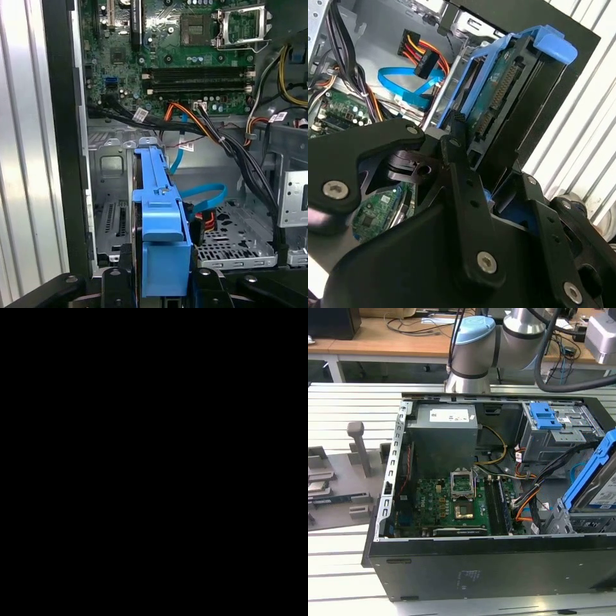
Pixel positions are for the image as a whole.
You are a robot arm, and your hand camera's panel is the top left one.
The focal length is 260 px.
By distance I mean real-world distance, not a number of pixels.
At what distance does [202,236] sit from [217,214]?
16.6cm

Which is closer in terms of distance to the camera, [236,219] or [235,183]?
[236,219]

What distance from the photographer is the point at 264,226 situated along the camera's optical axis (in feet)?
1.170

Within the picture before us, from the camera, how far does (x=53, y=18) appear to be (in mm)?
197

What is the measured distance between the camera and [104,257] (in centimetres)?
25.9

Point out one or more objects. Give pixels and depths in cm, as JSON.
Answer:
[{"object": "carrier", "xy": [156, 211], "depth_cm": 11.1}]

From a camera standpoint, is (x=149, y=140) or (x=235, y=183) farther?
(x=235, y=183)

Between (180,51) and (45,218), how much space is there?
337mm

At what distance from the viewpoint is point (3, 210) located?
40.2cm

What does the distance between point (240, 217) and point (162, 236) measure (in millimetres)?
295

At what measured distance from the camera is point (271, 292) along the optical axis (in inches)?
4.00

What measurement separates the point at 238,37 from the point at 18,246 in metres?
0.478

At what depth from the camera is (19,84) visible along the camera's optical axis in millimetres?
367

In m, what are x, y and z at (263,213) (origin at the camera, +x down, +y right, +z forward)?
(0.086, 0.158, 0.375)

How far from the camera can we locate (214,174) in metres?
0.424

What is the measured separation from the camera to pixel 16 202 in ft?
1.318

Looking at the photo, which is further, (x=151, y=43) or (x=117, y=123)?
(x=117, y=123)

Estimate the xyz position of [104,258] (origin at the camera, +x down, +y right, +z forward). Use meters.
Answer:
(0.108, -0.051, 0.258)
